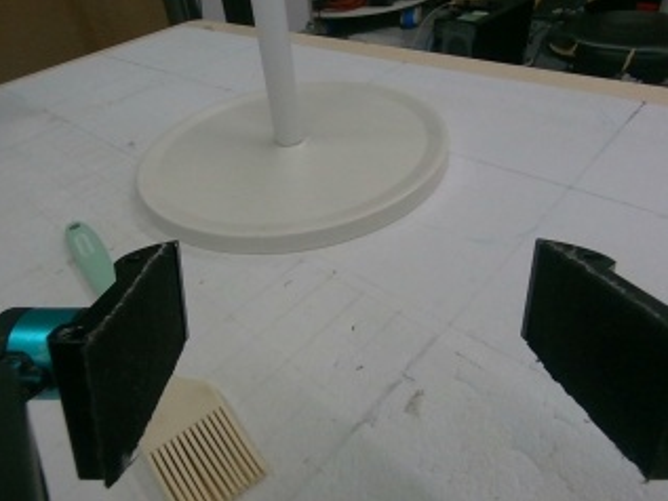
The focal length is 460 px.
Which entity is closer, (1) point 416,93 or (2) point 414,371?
(2) point 414,371

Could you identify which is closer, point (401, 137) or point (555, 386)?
point (555, 386)

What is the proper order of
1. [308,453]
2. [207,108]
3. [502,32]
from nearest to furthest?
[308,453]
[207,108]
[502,32]

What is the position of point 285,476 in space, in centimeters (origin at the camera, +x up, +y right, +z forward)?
(-7.4, -1.6, 14.9)

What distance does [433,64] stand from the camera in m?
0.427

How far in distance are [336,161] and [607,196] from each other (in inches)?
5.90

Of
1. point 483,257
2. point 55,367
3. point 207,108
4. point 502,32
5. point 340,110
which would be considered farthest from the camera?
point 502,32

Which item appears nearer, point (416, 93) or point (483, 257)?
point (483, 257)

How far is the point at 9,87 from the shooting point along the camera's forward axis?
1.720 ft

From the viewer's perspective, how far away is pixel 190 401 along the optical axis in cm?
17.1

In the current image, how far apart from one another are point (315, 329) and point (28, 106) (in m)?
0.450

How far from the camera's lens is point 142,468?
0.507 feet

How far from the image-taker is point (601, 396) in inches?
3.20

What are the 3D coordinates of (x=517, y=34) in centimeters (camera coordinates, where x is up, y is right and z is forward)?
(73.0, 61.7, 157.7)

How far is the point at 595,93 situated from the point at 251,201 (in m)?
0.269

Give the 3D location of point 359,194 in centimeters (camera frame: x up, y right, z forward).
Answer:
(3.1, 1.4, 25.4)

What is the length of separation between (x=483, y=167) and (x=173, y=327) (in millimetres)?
237

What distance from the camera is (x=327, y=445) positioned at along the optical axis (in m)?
0.156

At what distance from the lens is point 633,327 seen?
2.88 inches

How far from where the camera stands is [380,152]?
0.288 metres

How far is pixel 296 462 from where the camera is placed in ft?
0.500

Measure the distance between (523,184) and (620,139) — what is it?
3.18 inches

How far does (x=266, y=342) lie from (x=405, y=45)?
2472 mm
